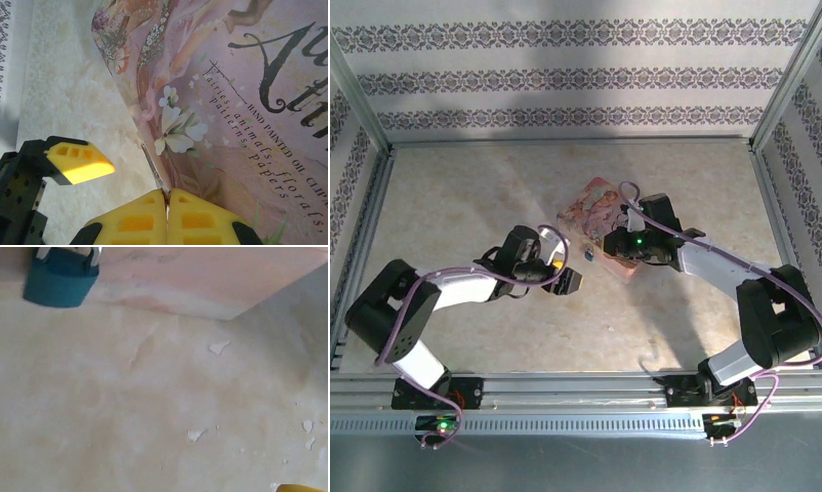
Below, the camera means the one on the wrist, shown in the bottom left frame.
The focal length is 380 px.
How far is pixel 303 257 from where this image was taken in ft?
0.538

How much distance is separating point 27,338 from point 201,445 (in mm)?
94

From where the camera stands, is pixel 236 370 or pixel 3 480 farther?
pixel 236 370

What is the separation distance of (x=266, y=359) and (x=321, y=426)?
0.052m

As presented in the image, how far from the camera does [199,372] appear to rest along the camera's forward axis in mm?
198

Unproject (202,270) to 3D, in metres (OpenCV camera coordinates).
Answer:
(0.016, -0.042, 0.163)

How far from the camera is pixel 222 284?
0.585 feet

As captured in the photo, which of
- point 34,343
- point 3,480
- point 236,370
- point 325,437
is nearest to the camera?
point 3,480

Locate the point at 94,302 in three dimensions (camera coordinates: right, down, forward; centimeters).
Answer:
(-3.3, -3.2, 17.6)

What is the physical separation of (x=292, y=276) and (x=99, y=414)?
0.352 feet

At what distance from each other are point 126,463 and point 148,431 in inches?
0.72

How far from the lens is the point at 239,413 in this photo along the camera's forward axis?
0.205 metres

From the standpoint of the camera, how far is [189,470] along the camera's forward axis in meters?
0.176

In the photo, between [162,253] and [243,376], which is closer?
[162,253]

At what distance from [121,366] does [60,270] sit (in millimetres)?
58

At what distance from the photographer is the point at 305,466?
0.219m

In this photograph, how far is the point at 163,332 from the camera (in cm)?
19.4

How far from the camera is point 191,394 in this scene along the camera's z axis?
0.191 meters

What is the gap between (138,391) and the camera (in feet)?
0.572

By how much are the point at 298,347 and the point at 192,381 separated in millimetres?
92

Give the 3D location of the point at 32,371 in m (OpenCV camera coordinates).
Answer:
(-0.053, 0.001, 0.149)

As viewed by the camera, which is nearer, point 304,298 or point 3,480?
point 3,480

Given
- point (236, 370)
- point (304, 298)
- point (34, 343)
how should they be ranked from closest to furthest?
point (34, 343) → point (236, 370) → point (304, 298)
